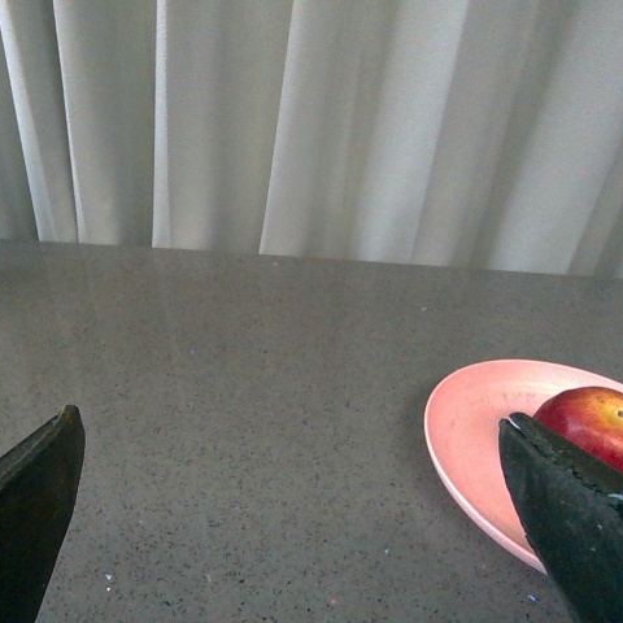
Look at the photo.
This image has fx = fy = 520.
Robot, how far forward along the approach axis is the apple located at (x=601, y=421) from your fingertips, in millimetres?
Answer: Approx. 186 mm.
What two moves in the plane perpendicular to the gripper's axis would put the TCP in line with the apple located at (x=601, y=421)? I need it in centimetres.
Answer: Right by 23.4 cm and down by 16.2 cm.
